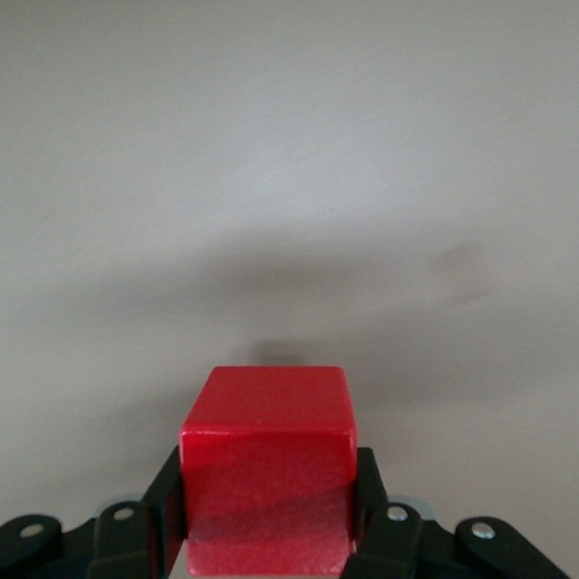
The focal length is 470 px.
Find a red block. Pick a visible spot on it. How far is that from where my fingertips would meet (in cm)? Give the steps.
Where the fingertips would meet: pixel (272, 471), depth ~ 16.4 cm
Red block: pixel (269, 433), depth ~ 12.9 cm
Ahead = object depth - fingertip depth = 12.9 - 16.4 = -3.5 cm
Right of the fingertips ~ 0.1 cm
Down from the fingertips ~ -2.4 cm
Straight-line distance = sqrt(ahead**2 + right**2 + down**2) = sqrt((-3.5)**2 + 0.1**2 + (-2.4)**2) = 4.2 cm
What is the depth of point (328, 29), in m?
0.22
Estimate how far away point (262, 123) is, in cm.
22.0
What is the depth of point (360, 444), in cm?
24.2
